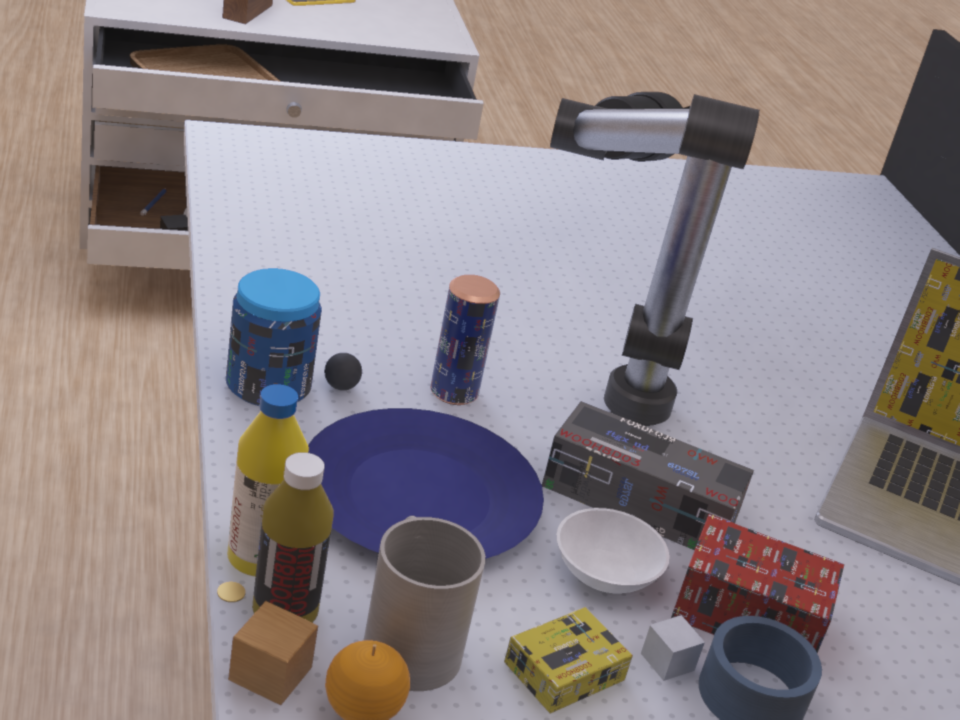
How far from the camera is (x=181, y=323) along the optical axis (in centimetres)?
260.9

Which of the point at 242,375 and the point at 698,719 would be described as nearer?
the point at 698,719

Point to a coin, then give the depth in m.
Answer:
[231, 592], 1.167 m

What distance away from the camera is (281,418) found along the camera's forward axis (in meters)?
1.119

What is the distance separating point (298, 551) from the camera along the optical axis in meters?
1.097

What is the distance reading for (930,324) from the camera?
1514mm

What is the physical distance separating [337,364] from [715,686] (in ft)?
1.689

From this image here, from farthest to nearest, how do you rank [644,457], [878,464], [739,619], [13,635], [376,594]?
[13,635] → [878,464] → [644,457] → [739,619] → [376,594]

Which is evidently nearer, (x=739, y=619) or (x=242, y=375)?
(x=739, y=619)

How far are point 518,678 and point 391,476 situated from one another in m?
0.269

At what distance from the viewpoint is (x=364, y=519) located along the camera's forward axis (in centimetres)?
127.0

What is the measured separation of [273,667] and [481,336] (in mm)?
468

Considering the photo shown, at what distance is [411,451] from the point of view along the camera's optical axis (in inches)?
54.04

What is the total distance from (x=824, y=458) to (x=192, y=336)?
1.419 metres

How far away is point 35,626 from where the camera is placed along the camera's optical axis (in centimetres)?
191.4

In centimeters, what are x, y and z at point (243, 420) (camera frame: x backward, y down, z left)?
(-137.4, 6.0, 23.5)

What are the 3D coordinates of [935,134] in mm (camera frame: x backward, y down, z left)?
(-2072, -338, -682)

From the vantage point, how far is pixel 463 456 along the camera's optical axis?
54.18 inches
